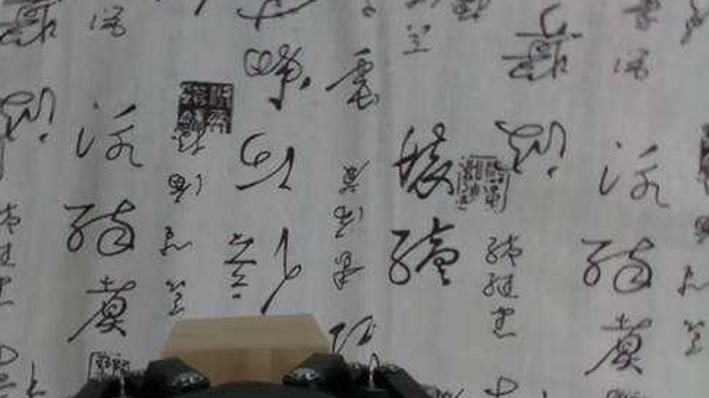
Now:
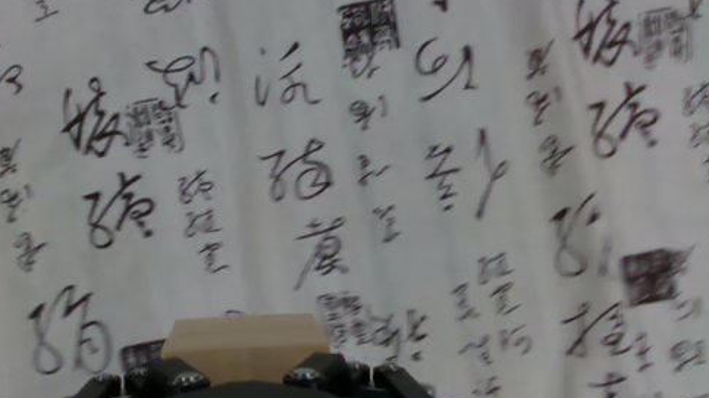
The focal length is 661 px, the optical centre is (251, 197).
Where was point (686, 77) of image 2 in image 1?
[495, 226]
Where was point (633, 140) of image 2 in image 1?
[428, 274]
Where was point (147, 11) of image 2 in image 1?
[1, 41]
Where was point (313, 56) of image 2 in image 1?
[146, 121]
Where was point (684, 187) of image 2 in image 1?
[473, 334]
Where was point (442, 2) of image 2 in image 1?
[278, 101]
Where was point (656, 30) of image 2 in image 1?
[476, 175]
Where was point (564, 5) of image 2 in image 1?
[394, 130]
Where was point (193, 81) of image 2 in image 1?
[27, 117]
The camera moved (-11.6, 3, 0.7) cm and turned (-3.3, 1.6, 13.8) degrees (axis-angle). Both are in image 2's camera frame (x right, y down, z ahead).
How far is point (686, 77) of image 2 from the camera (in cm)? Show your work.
In image 1: (495, 226)
Lens distortion: small
Corrected for the turn = (495, 226) rotated by (3.3, -1.6, -13.8) degrees = (470, 132)
Disparity in x = 470 - 686 = -216 px
Pixels from centre = 470 - 251 = 219 px
Depth = (focal length × move right - pixels from centre × move ahead) / disparity = (661 × (-11.6) - 219 × 0.7) / (-216) = (-7667.6 - 153.3) / (-216) = -7820.9 / (-216) = 36.2 cm
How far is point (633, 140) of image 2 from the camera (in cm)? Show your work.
In image 1: (428, 274)
Lens distortion: small
Corrected for the turn = (428, 274) rotated by (3.3, -1.6, -13.8) degrees = (417, 194)
Disparity in x = 417 - 633 = -216 px
Pixels from centre = 417 - 251 = 166 px
Depth = (focal length × move right - pixels from centre × move ahead) / disparity = (661 × (-11.6) - 166 × 0.7) / (-216) = (-7667.6 - 116.2) / (-216) = -7783.8 / (-216) = 36.0 cm
